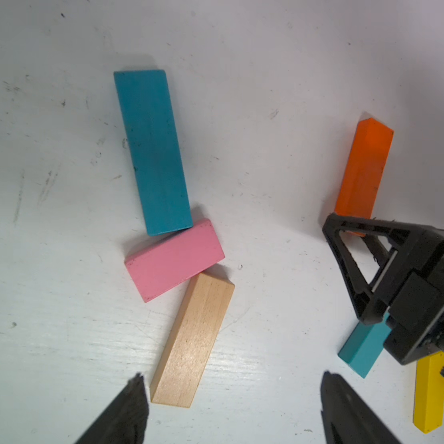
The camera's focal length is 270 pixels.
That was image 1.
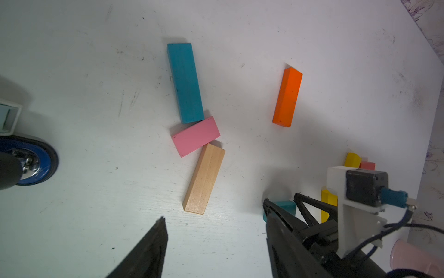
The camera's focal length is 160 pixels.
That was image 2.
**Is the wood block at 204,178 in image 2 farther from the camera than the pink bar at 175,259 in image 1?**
yes

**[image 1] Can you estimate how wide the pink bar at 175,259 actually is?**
approximately 2.8 cm

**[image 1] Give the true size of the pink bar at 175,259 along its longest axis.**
approximately 5.8 cm

